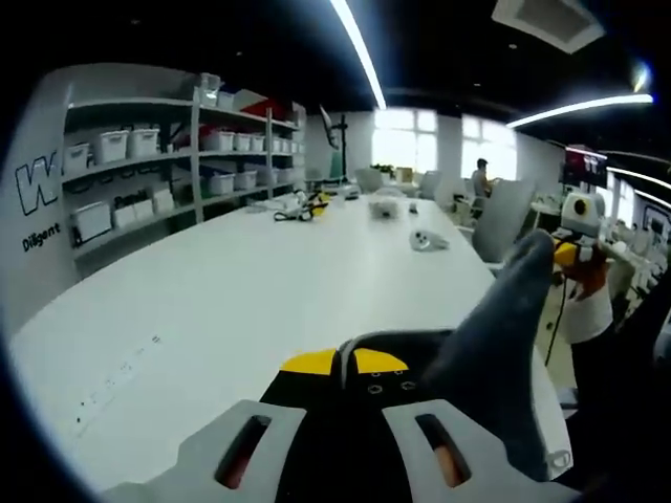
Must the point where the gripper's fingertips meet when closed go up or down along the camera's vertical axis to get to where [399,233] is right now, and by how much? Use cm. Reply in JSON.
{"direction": "up", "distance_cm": 11.3}

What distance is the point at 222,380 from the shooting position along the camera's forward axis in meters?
0.213

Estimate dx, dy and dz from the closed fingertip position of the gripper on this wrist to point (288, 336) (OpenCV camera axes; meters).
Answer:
(-0.071, 0.076, 0.179)

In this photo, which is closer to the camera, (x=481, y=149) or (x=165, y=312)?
(x=165, y=312)

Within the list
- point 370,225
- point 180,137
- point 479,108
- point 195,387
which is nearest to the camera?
point 195,387

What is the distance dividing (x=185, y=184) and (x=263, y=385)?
2.922 meters

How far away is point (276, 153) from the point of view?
131.48 inches

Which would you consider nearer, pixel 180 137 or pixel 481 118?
pixel 180 137

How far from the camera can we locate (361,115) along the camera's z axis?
5.030m

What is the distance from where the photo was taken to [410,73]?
113.78 inches

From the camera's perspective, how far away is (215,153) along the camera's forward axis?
2.082 m

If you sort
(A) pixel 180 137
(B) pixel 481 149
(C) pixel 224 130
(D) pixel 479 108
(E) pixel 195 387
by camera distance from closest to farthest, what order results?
(E) pixel 195 387, (A) pixel 180 137, (C) pixel 224 130, (D) pixel 479 108, (B) pixel 481 149

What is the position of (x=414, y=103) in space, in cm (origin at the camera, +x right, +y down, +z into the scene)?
(189.7, -370.9, 447.0)

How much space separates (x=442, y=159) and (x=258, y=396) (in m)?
5.899

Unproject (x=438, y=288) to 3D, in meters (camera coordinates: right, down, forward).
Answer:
(0.207, 0.079, 0.426)

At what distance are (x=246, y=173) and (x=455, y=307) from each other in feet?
10.500

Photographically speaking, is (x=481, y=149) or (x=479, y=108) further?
(x=481, y=149)

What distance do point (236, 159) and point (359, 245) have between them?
3409 mm

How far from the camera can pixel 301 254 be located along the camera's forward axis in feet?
1.967

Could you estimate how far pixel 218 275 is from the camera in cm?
47.4

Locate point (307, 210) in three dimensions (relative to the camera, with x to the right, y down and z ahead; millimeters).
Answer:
(-133, -171, 925)

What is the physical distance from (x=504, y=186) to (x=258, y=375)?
3.942 ft

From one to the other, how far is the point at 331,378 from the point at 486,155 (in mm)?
6289

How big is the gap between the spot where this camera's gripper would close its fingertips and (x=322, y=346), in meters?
0.183

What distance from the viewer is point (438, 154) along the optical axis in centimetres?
482.9

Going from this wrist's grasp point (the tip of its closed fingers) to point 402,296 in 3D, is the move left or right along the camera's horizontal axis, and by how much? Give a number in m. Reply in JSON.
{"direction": "right", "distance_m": 0.122}

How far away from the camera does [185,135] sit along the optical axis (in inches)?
80.67
